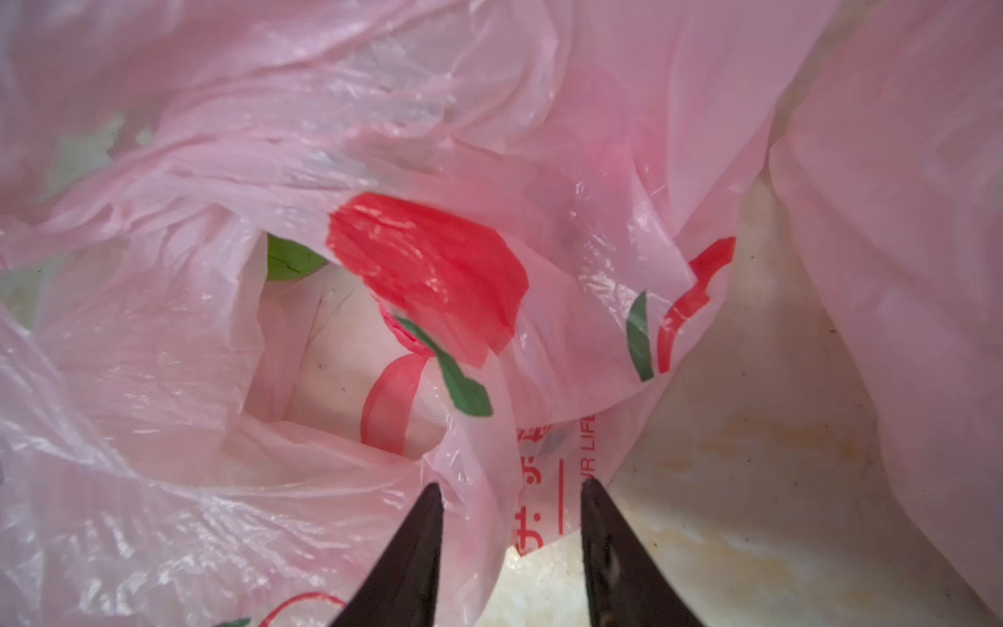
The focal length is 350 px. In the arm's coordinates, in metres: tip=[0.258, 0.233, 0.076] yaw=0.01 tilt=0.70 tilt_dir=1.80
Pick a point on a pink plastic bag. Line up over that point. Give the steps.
Pink plastic bag: at (144, 406)
Going straight down, the gripper lands at: (528, 465)
Gap right in the picture ≈ -0.110 m
Gap up in the picture ≈ 0.024 m
Picture right, in the arm's axes = (cos(yaw), sin(yaw)) = (cos(0.01), sin(0.01)) = (1.000, 0.010)
Picture up, in the arm's axes = (-sin(yaw), cos(yaw)) = (-0.010, 1.000)
Move = gap right * picture right + gap up * picture up = -0.110 * (1.000, 0.010) + 0.024 * (-0.010, 1.000) = (-0.110, 0.023) m
Goal = tip + move = (0.258, 0.233) + (-0.110, 0.023) = (0.148, 0.256) m
Length of the move = sqrt((-0.110)^2 + 0.023^2) = 0.112 m
Lined up already (within 0.02 m)? 0.112 >= 0.02, so no
